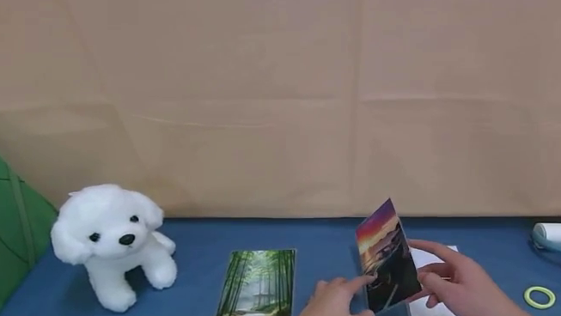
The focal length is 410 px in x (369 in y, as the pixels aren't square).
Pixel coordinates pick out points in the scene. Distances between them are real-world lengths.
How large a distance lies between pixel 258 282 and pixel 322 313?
7.49 inches

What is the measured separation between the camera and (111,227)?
513 mm

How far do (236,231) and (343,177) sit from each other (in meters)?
0.219

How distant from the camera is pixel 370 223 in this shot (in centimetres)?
58.3

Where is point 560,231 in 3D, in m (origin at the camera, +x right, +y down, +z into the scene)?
(0.448, 0.128, 0.595)

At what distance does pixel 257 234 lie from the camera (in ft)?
2.296

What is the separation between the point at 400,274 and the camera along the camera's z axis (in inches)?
19.80

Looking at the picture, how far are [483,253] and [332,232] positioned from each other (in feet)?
0.863

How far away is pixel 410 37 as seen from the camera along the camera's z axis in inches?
19.21

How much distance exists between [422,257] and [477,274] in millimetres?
81

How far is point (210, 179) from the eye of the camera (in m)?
0.655

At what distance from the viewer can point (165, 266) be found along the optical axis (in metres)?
0.618

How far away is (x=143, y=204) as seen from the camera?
56.0cm

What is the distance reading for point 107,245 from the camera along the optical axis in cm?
51.1

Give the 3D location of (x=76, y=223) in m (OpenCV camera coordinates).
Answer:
(-0.238, 0.087, 0.510)

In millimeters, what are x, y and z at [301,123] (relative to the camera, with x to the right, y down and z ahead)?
(31, -53, 586)
